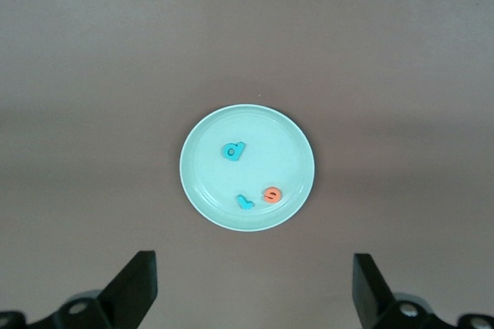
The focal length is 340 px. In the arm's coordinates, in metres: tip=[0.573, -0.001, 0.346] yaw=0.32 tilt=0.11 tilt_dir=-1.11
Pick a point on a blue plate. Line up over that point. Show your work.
Blue plate: pixel (246, 161)
Spot straight below the gripper: (266, 126)
Gap right in the image: about -0.032 m
Gap up in the image: about -0.053 m
Image right, in the arm's axes = (cos(yaw), sin(yaw)) = (cos(0.32), sin(0.32)) = (0.949, 0.315)
Image up, in the arm's axes = (-sin(yaw), cos(yaw)) = (-0.315, 0.949)
Move = gap right * image right + gap up * image up = -0.032 * (0.949, 0.315) + (-0.053) * (-0.315, 0.949) = (-0.014, -0.060) m
Goal = tip + move = (0.573, -0.001) + (-0.014, -0.060) = (0.559, -0.061) m
Length of the move = sqrt((-0.014)^2 + (-0.060)^2) = 0.062 m
Lined up before the move (within 0.02 m)? 0.062 >= 0.02, so no
